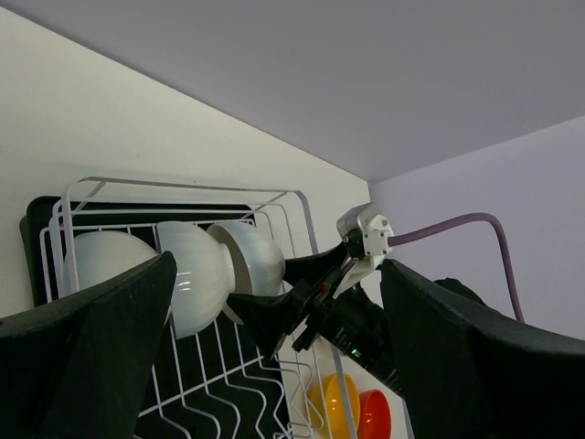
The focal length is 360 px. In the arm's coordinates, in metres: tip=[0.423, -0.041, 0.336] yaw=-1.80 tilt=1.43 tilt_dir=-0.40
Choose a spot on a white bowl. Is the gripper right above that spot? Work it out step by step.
White bowl: pixel (206, 281)
Spot straight below the gripper: (26, 335)
Gap right in the image ≈ 0.090 m
Gap up in the image ≈ 0.047 m
Image right, in the arm's axes = (cos(yaw), sin(yaw)) = (cos(-1.80), sin(-1.80)) = (-0.227, -0.974)
Image up, in the arm's axes = (-sin(yaw), cos(yaw)) = (0.974, -0.227)
Move = gap right · image right + gap up · image up = 0.090 · (-0.227, -0.974) + 0.047 · (0.974, -0.227) = (0.025, -0.098) m
Goal = tip + move = (0.423, -0.041) + (0.025, -0.098) = (0.448, -0.139) m
Distance to move = √(0.025² + (-0.098)²) = 0.101 m
Lined up (within 0.02 m)? 0.101 ≥ 0.02, so no
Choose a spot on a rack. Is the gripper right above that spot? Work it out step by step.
Rack: pixel (279, 384)
Spot straight below the gripper: (26, 335)
Gap right in the image ≈ 0.309 m
Gap up in the image ≈ -0.032 m
Image right, in the arm's axes = (cos(yaw), sin(yaw)) = (cos(-1.80), sin(-1.80)) = (-0.227, -0.974)
Image up, in the arm's axes = (-sin(yaw), cos(yaw)) = (0.974, -0.227)
Move = gap right · image right + gap up · image up = 0.309 · (-0.227, -0.974) + (-0.032) · (0.974, -0.227) = (-0.101, -0.294) m
Goal = tip + move = (0.423, -0.041) + (-0.101, -0.294) = (0.322, -0.335) m
Distance to move = √((-0.101)² + (-0.294)²) = 0.311 m
Lined up (within 0.02 m)? 0.311 ≥ 0.02, so no
